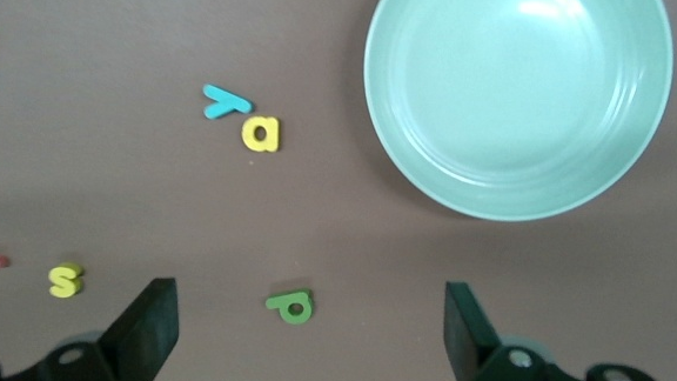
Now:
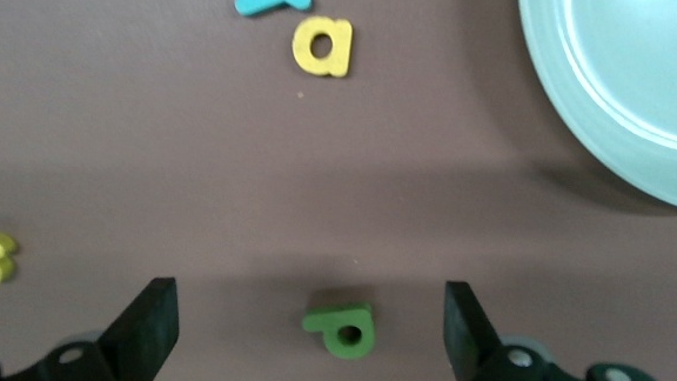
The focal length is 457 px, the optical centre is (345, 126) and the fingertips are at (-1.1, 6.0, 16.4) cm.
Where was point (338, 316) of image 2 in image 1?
[288, 298]
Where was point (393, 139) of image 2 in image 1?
[311, 185]
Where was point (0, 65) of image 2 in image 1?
[61, 156]
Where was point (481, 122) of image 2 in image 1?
[364, 170]
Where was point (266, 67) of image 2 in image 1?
[227, 148]
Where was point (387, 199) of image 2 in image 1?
[312, 222]
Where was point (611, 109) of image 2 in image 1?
[435, 157]
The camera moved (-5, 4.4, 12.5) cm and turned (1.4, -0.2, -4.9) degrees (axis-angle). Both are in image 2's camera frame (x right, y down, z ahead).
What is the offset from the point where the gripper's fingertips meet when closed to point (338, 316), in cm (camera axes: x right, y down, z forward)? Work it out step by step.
Same point in image 1: (288, 298)
Lens distortion: small
With the camera's turn undone = (288, 298) rotated by (-1.4, 0.2, 4.9) degrees = (274, 305)
Disparity in x = 274 − 338 = -64 px
Pixels from centre = 274 − 345 = -71 px
Depth = (focal length × move right − pixels from centre × move ahead) / disparity = (457 × (-5) − (-71) × 12.5) / (-64) = (-2285 − (-887.5)) / (-64) = -1397.5 / (-64) = 21.8 cm
Right of the camera = (x − centre x) × depth / focal length = (338 − 345) × 21.8 / 457 = -0.3 cm
Down from the camera = (y − centre y) × depth / focal length = (316 − 126) × 21.8 / 457 = 9.1 cm
Offset = (right, down, depth) − fingertips = (-0.3, 9.1, 21.8) − (-1.1, 6.0, 16.4) = (0.8, 3.1, 5.4) cm
Between the fingers? no
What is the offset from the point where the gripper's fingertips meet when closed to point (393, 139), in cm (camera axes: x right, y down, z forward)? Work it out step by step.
Same point in image 1: (311, 185)
Lens distortion: small
With the camera's turn undone = (311, 185) rotated by (-1.4, 0.2, 4.9) degrees = (307, 193)
Disparity in x = 307 − 393 = -86 px
Pixels from centre = 307 − 345 = -38 px
Depth = (focal length × move right − pixels from centre × move ahead) / disparity = (457 × (-5) − (-38) × 12.5) / (-86) = (-2285 − (-475)) / (-86) = -1810 / (-86) = 21.0 cm
Right of the camera = (x − centre x) × depth / focal length = (393 − 345) × 21.0 / 457 = 2.2 cm
Down from the camera = (y − centre y) × depth / focal length = (139 − 126) × 21.0 / 457 = 0.6 cm
Offset = (right, down, depth) − fingertips = (2.2, 0.6, 21.0) − (-1.1, 6.0, 16.4) = (3.3, -5.4, 4.6) cm
Between the fingers? no
